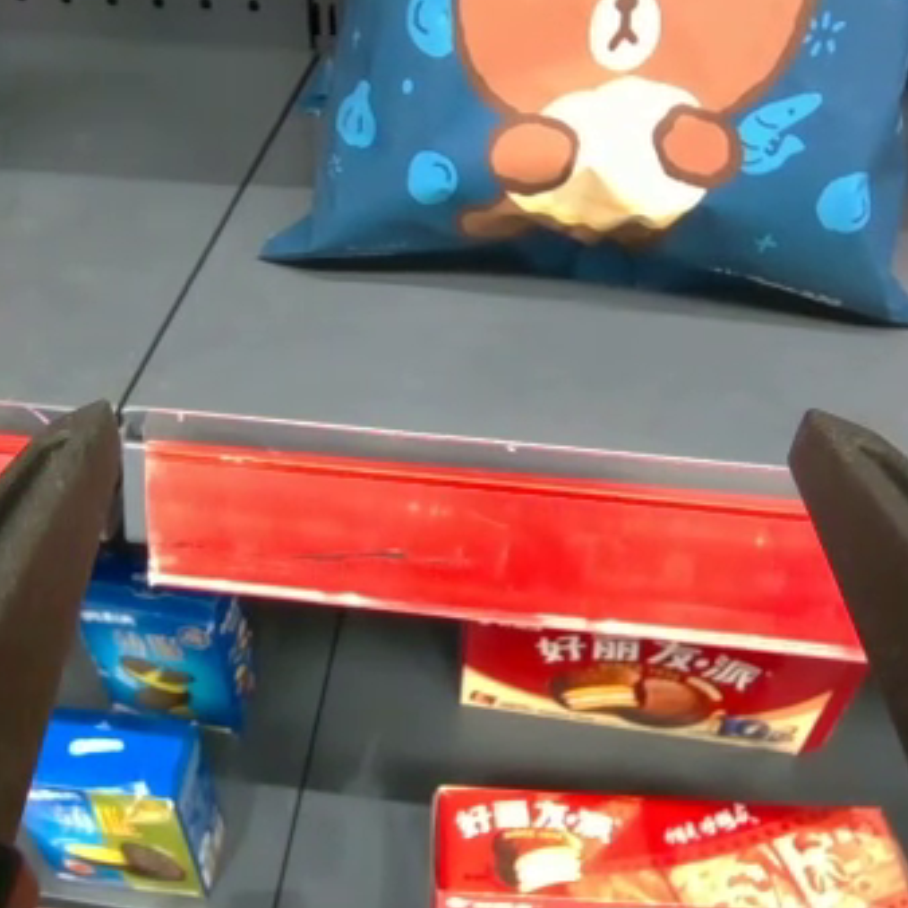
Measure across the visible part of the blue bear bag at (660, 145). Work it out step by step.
Real size ≈ 17.2 cm
Edges: (323, 137), (903, 151)
Size in the image = √((903 − 323)² + (151 − 137)²) = 580 px
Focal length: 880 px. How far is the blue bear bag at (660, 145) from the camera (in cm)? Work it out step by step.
Distance from the camera = focal length × real size ÷ size in the image = 880 × 17.2 ÷ 580 = 26.1 cm
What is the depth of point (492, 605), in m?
0.238
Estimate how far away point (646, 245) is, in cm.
27.9
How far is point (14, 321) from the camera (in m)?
0.279
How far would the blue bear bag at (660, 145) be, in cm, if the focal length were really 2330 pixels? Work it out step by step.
Distance from the camera = focal length × real size ÷ size in the image = 2330 × 17.2 ÷ 580 = 69.1 cm
